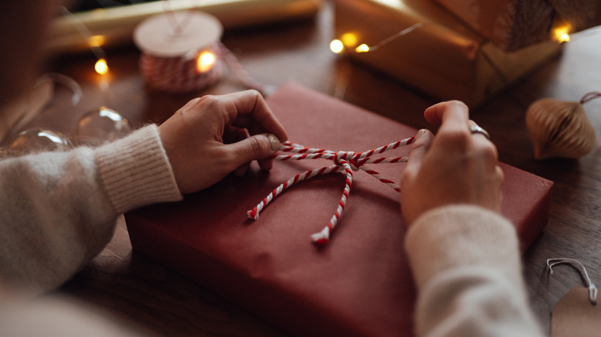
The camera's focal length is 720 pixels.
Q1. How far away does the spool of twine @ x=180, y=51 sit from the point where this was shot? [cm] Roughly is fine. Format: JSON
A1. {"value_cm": 74}

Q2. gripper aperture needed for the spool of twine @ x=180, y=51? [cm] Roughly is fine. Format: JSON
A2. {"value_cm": 9}

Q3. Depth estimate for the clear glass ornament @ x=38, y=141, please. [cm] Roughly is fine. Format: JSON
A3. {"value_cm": 65}

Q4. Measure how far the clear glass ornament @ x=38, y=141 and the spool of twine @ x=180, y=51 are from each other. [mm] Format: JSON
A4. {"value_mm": 175}

